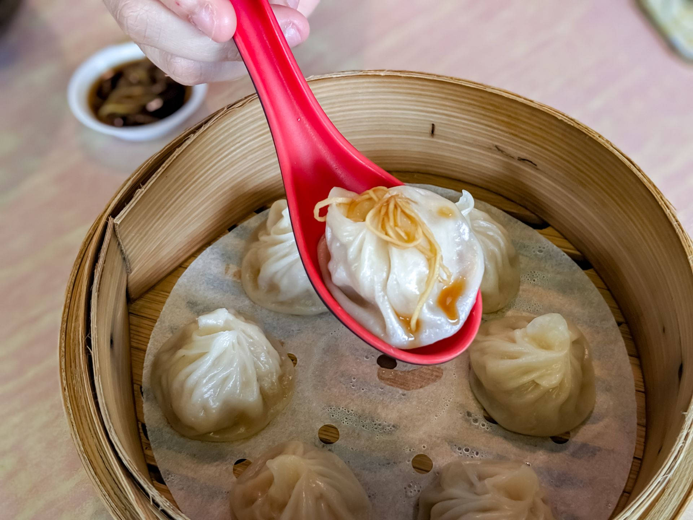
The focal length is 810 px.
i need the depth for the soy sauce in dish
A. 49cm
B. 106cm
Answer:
A
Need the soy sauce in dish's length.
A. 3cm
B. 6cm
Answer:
B
